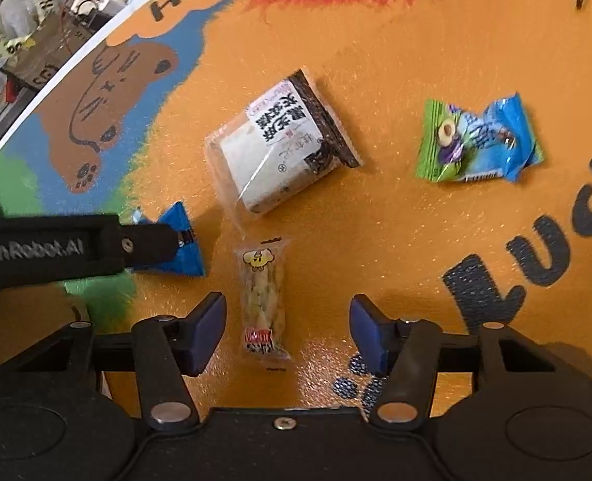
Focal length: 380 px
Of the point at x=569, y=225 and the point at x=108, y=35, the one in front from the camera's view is the point at x=569, y=225.
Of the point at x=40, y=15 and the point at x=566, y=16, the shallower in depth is the point at x=566, y=16.
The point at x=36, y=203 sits 307 millimeters from the camera.
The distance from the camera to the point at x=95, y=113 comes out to 299 millimeters.
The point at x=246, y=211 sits 216 millimeters from the camera.
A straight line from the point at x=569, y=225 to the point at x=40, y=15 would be 1681 millimeters long.
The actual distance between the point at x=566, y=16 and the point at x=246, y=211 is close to 235 millimeters.
